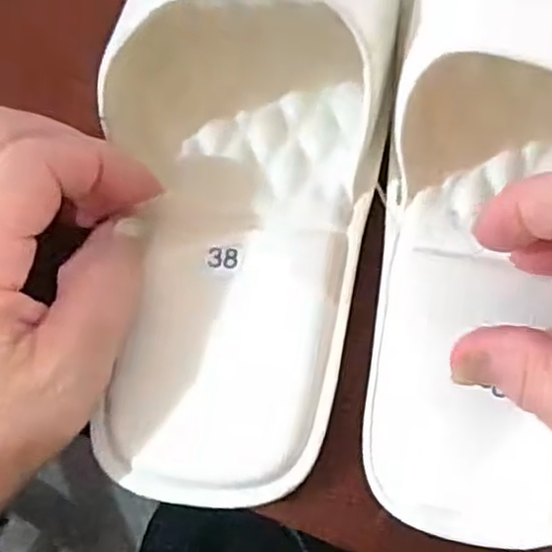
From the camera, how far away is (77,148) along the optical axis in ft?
0.726

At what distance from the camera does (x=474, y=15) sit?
0.709 ft

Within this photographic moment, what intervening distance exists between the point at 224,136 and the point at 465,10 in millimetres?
88

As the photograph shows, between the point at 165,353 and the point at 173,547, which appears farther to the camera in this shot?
the point at 173,547

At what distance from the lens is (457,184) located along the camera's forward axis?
233mm

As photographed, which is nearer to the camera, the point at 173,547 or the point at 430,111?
the point at 430,111

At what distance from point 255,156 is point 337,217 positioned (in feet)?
0.117

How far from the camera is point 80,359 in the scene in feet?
0.708

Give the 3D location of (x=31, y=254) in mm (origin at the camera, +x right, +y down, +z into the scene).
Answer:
(-69, -5, 216)

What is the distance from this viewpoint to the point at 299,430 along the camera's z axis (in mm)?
215

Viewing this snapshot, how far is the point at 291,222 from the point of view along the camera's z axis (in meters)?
0.234

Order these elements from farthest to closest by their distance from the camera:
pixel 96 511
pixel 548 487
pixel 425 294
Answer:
pixel 96 511
pixel 425 294
pixel 548 487

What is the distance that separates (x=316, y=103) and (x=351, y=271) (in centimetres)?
6.1

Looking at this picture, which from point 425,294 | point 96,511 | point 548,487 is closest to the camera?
point 548,487

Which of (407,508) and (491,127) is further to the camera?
(491,127)

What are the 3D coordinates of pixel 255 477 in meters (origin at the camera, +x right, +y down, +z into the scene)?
(-0.007, 0.063, 0.213)

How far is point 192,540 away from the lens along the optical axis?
1.401 ft

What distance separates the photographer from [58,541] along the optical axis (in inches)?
15.55

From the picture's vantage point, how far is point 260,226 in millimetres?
236

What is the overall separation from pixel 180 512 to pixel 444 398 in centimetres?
26.2

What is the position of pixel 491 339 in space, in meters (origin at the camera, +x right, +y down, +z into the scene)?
(0.061, 0.018, 0.190)

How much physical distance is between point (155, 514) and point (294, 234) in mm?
259

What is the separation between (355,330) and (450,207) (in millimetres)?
53
